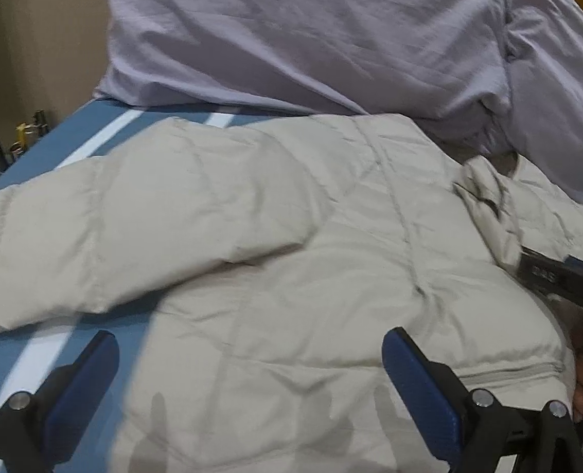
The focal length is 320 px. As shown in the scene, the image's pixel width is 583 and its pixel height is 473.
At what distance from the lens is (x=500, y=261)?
8.77 inches

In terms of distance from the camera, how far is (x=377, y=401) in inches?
5.32

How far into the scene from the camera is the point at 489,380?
0.137 metres

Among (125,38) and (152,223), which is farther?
(125,38)

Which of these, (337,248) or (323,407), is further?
(337,248)

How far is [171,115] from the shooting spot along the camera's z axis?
1.238 feet

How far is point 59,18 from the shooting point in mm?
454

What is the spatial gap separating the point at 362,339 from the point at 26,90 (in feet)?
3.277

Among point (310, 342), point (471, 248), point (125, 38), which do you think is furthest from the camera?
point (125, 38)

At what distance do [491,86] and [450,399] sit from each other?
0.450m

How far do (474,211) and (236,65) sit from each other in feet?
1.067

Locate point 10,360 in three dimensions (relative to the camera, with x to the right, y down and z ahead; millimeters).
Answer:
(-185, 84, 136)

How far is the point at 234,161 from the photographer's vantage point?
23.3 cm

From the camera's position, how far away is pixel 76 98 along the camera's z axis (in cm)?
61.2

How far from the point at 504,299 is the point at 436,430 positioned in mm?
153

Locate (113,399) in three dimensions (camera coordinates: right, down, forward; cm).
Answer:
(-9.8, 9.3, 14.1)

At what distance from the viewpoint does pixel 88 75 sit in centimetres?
56.7

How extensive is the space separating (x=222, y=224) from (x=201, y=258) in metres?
0.026

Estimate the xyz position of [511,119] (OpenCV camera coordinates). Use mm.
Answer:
(348, -181, 380)

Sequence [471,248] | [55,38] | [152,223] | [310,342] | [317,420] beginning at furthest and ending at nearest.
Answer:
[55,38], [471,248], [152,223], [310,342], [317,420]

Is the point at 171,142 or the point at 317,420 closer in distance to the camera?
the point at 317,420

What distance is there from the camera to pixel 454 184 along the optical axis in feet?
0.984

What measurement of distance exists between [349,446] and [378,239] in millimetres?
144
